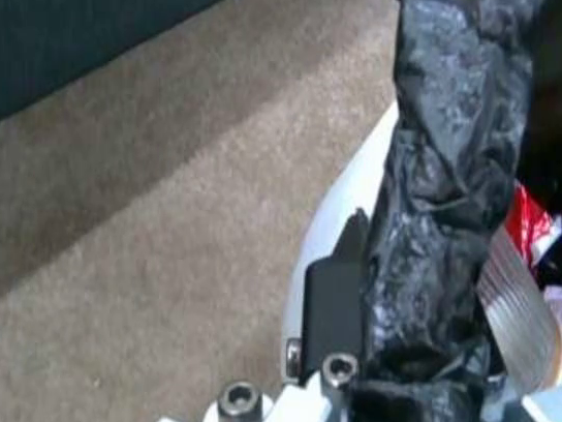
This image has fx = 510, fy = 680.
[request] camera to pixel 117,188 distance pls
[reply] The camera is 52.1 cm from pixel 117,188.
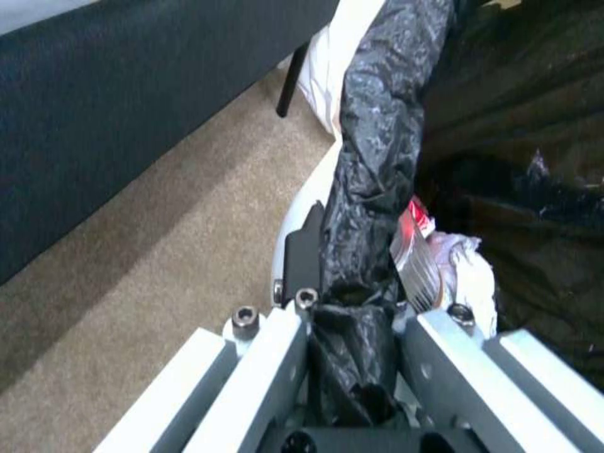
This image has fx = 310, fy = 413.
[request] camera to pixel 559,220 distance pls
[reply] The camera is 24.2 cm from pixel 559,220.
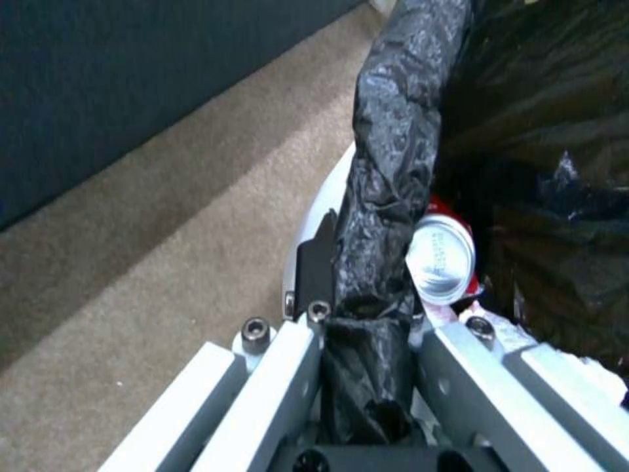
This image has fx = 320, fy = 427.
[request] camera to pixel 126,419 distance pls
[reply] The camera is 36.5 cm from pixel 126,419.
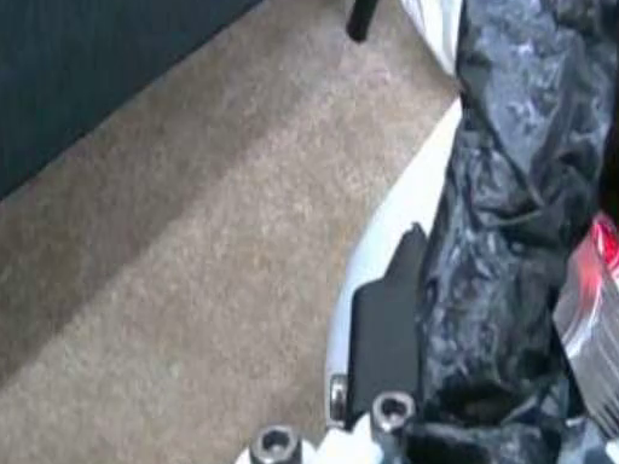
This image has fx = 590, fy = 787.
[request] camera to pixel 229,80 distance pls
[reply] The camera is 63.6 cm from pixel 229,80.
